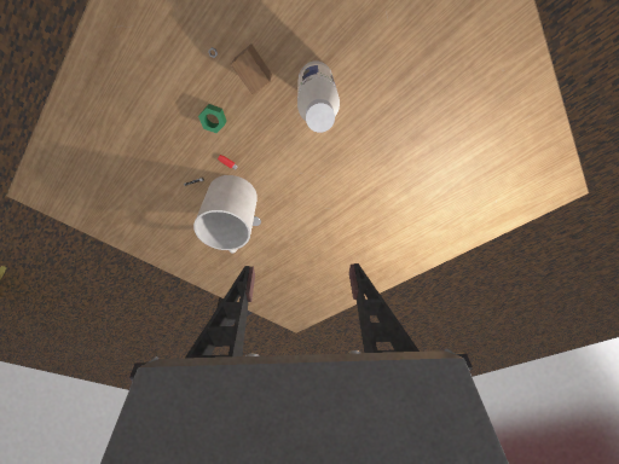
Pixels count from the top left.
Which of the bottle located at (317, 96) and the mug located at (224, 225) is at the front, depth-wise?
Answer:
the bottle
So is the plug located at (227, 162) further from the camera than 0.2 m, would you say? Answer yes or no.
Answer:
yes
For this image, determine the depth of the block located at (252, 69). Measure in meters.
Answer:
around 0.339 m
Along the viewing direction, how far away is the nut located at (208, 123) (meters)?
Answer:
around 0.410 m
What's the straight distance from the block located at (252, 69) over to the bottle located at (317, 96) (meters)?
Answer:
around 0.105 m
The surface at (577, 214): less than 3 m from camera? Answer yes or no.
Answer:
yes
